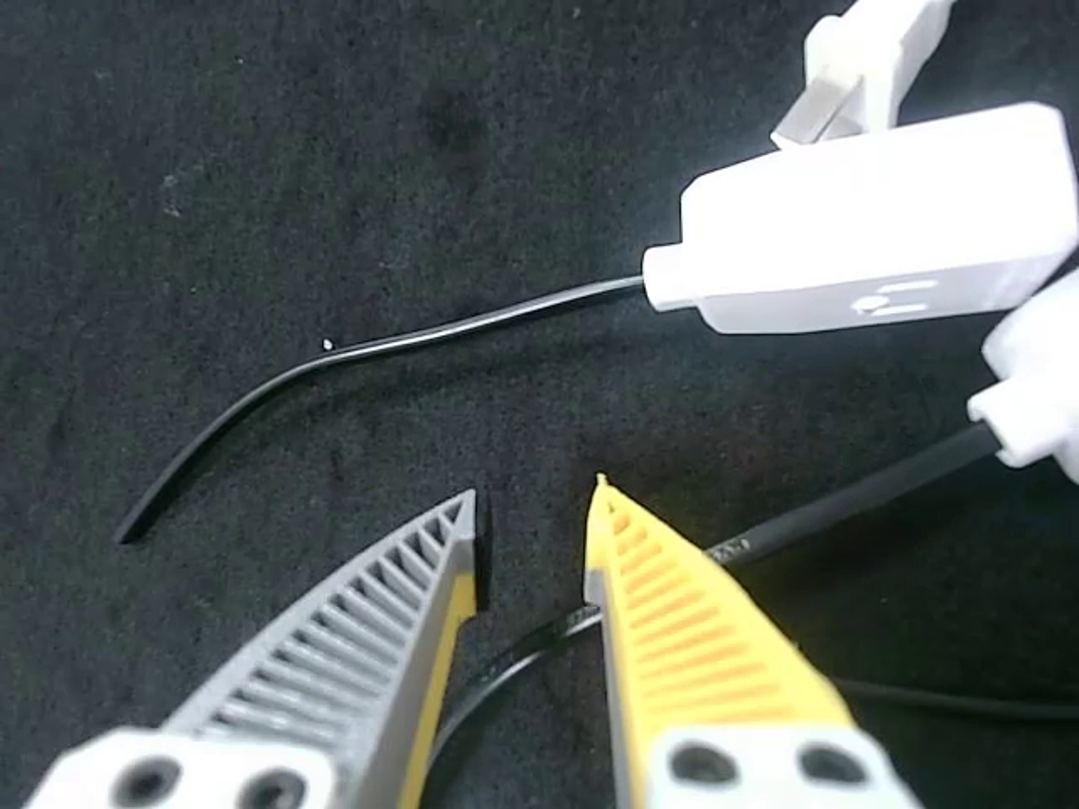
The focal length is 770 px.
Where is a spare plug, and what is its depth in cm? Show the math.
Pixel: (860, 68)
Edges: (806, 41), (904, 93)
Span in the image = sqrt((904 - 806)^2 + (93 - 41)^2) = 111 px
Actual span ≈ 1.8 cm
Depth = focal length * actual span / span in the image = 770 * 1.8 / 111 = 12.5 cm
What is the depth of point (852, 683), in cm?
12.3
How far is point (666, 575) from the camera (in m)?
0.105
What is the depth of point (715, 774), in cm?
7.5
